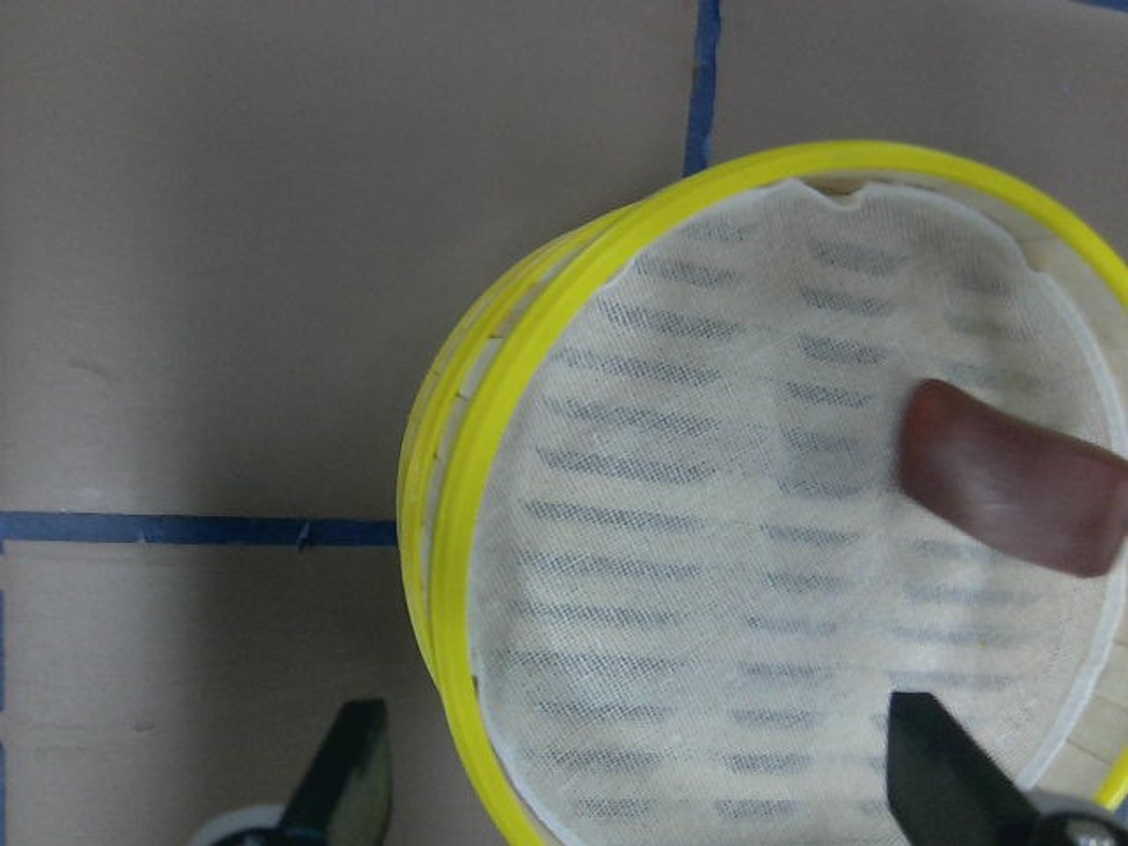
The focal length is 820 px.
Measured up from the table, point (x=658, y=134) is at 0.000m.
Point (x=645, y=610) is 0.091m above the table.
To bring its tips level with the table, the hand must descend 0.162m.
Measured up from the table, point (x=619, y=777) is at 0.094m.
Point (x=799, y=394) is 0.090m above the table.
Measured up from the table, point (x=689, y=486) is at 0.090m.
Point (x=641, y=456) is 0.091m above the table.
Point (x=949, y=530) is 0.091m above the table.
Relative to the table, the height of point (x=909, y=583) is 0.091m.
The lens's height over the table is 0.308m.
